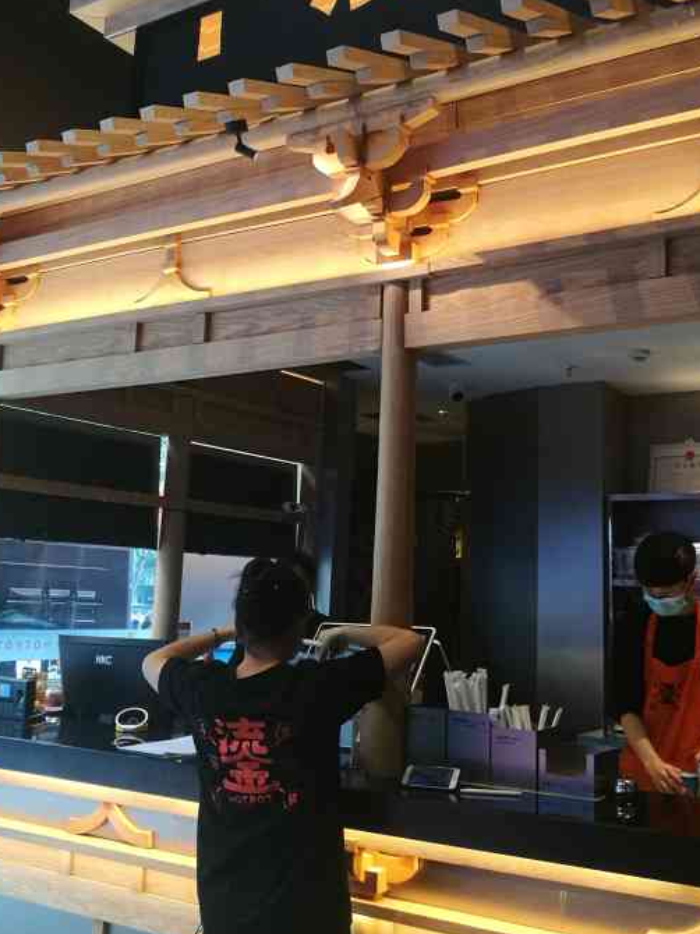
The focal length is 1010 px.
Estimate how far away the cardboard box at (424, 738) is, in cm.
289.2
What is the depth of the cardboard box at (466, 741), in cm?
277.4
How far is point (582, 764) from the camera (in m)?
2.576
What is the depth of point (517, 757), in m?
2.683
